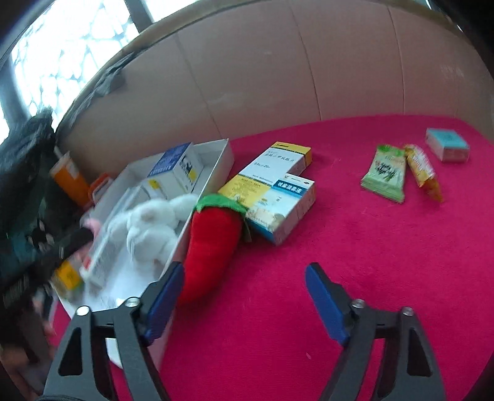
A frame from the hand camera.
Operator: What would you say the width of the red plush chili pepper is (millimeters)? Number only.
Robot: 38
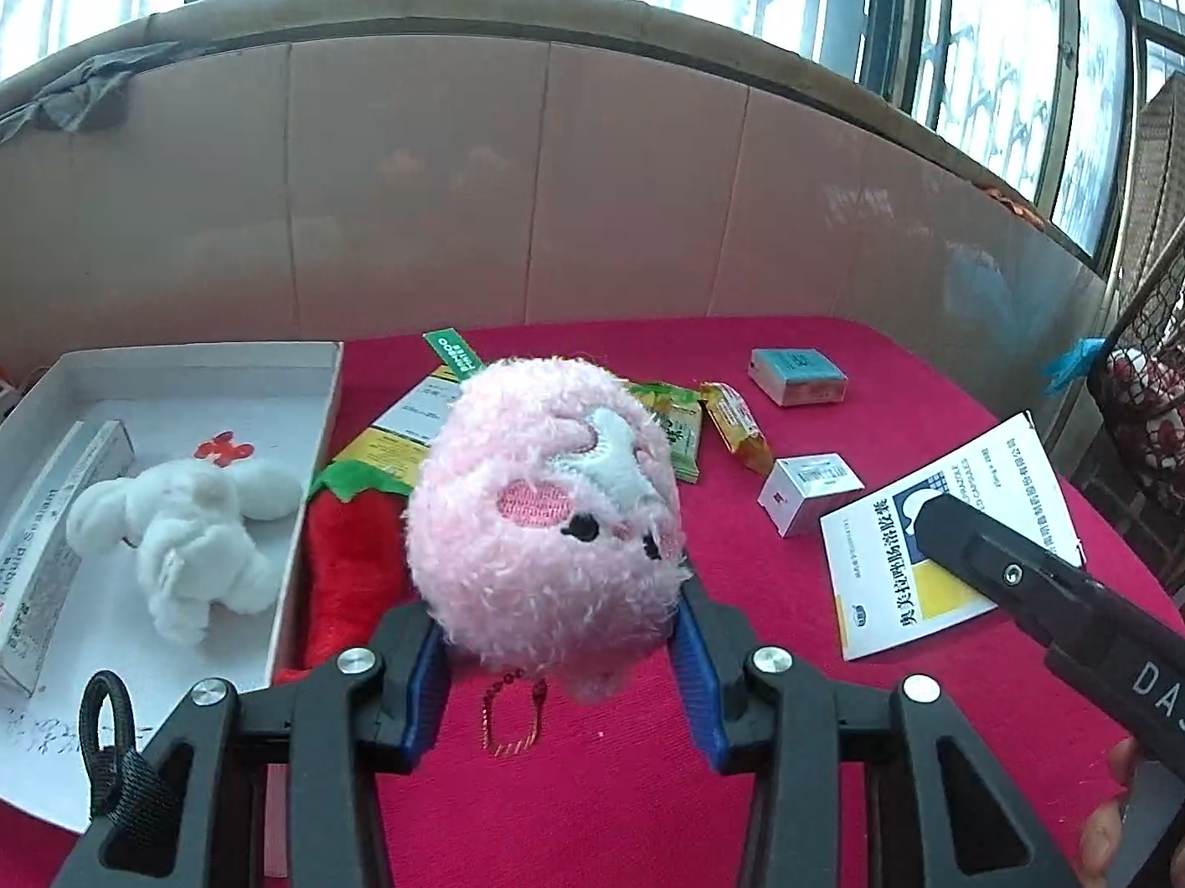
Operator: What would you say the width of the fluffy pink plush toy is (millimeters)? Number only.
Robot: 54
